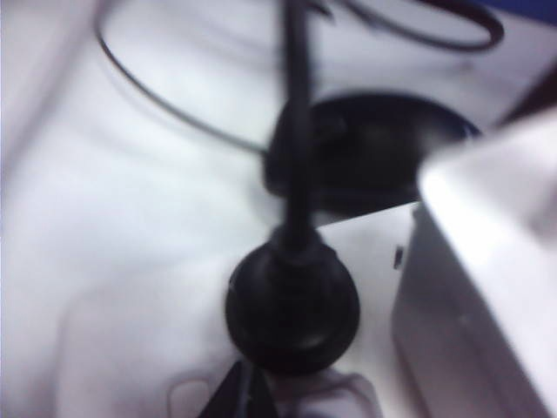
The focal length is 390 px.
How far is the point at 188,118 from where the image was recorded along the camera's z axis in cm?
18.0

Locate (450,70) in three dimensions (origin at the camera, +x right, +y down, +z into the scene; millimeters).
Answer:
(91, -77, 220)

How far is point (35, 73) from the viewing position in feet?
0.600

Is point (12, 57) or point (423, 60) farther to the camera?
point (423, 60)

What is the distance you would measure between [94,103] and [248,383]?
148 millimetres

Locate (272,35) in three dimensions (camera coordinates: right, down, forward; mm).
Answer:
(-7, -95, 216)

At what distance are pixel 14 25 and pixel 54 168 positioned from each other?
94 millimetres

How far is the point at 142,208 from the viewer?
0.158 metres

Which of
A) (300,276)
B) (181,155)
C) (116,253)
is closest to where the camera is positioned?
(300,276)

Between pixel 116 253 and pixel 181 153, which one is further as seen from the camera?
pixel 181 153

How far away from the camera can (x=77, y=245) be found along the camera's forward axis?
0.147 m

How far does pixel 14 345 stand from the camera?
12.8cm

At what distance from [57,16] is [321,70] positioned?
139 millimetres

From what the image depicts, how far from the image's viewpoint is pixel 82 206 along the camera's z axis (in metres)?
0.154

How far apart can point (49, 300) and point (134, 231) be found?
3.6cm

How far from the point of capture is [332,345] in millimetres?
99

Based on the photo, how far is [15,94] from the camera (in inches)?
6.92

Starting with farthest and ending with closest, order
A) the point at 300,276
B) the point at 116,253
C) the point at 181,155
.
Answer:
the point at 181,155 > the point at 116,253 > the point at 300,276

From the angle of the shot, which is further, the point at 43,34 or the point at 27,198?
the point at 43,34

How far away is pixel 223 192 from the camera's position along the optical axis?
0.167 meters

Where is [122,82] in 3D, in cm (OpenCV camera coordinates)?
(-7.7, -6.0, 18.7)

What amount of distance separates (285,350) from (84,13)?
0.668 feet

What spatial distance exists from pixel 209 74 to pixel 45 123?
76 mm
